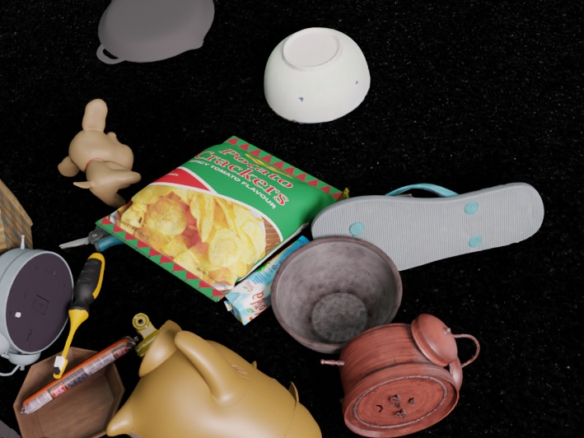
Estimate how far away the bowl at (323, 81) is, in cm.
106.6
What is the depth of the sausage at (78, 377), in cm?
85.9
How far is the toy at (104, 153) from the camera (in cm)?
101.6
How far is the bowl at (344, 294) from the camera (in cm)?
86.2
